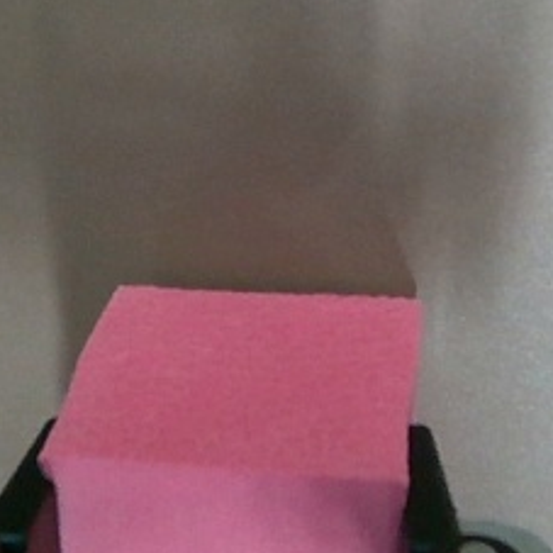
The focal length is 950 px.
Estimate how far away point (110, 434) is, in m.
0.135
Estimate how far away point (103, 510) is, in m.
0.131
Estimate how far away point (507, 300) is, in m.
0.181
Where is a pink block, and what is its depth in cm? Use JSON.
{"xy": [227, 451], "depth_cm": 13.1}
